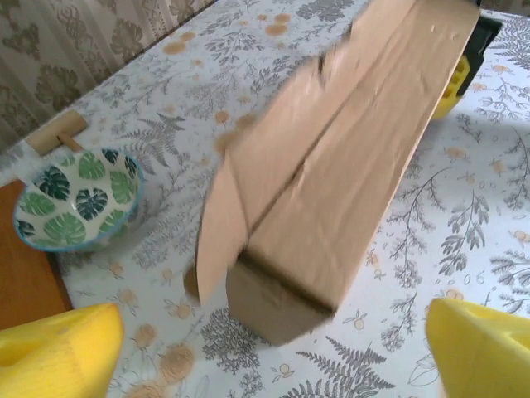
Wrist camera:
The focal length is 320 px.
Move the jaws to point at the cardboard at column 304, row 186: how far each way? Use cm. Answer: Right: 1.5 cm, then up: 1.0 cm
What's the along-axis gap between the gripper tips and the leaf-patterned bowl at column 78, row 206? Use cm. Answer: Around 24.5 cm
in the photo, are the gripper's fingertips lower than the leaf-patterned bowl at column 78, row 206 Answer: Yes
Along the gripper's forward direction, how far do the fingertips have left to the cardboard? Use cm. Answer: Around 7.2 cm
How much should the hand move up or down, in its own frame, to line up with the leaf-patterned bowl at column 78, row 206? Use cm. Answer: Down: 9.0 cm
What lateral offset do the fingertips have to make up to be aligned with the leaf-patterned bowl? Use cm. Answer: Left: 21.2 cm
